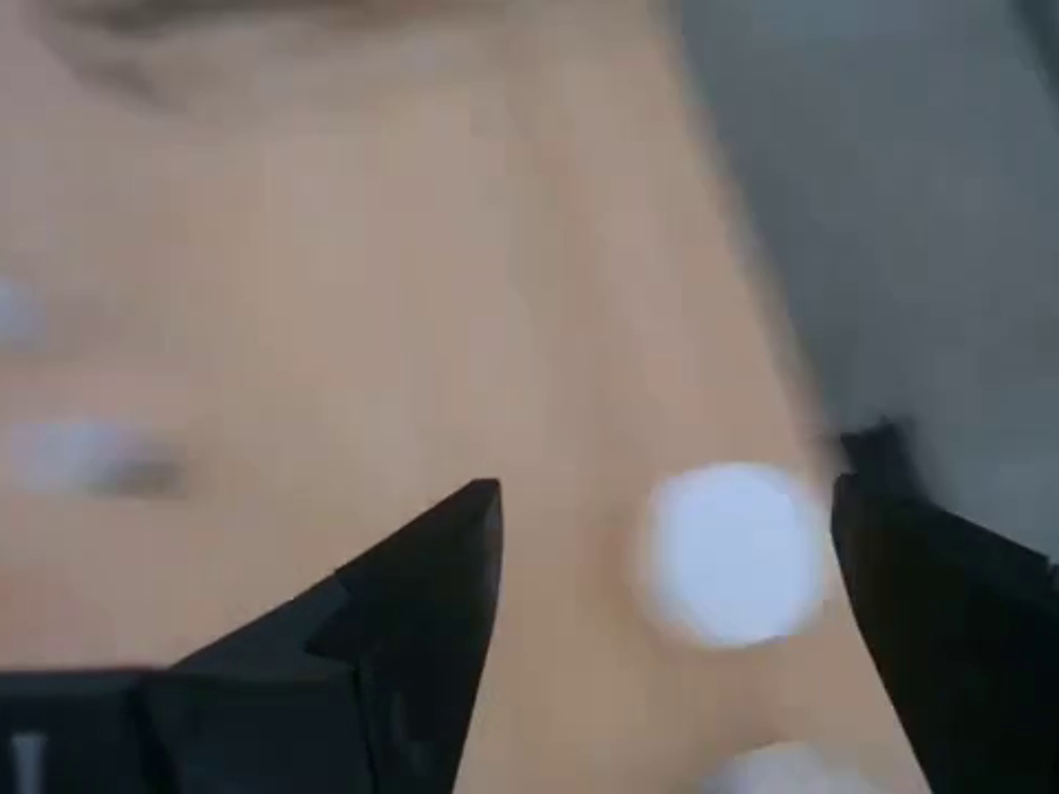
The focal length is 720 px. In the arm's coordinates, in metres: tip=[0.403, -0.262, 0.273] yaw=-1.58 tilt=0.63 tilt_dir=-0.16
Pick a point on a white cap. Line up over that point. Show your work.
White cap: pixel (733, 550)
Where the gripper would land: (596, 561)
Offset right in the image ~ 0.027 m
Offset up in the image ~ 0.000 m
Image right, in the arm's axes = (cos(yaw), sin(yaw)) = (cos(-1.58), sin(-1.58)) = (-0.009, -1.000)
Image up, in the arm's axes = (-sin(yaw), cos(yaw)) = (1.000, -0.009)
Move = offset right * image right + offset up * image up = 0.027 * (-0.009, -1.000) + 0.000 * (1.000, -0.009) = (0.000, -0.027) m
Goal = tip + move = (0.403, -0.262) + (0.000, -0.027) = (0.403, -0.289) m
Distance to move = sqrt(0.000**2 + (-0.027)**2) = 0.027 m
Lined up before moving (within 0.02 m)? 0.027 >= 0.02, so no
